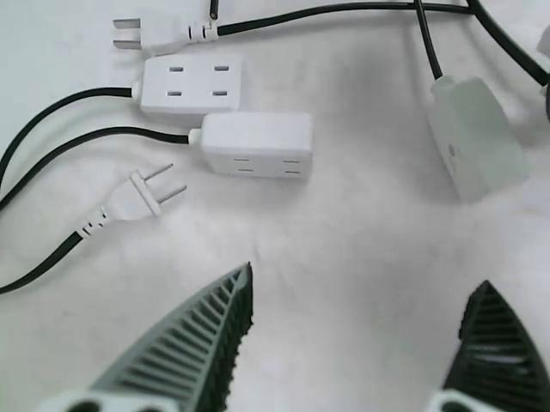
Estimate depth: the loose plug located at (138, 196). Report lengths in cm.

About 17.1 cm.

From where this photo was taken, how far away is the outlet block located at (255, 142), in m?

The depth is 0.154 m.

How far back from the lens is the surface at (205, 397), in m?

The depth is 0.082 m.

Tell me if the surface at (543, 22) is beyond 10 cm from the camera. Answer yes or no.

Yes

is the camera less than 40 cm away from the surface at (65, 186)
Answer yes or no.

Yes

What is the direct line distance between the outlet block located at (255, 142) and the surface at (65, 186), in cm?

I get 9.9 cm.

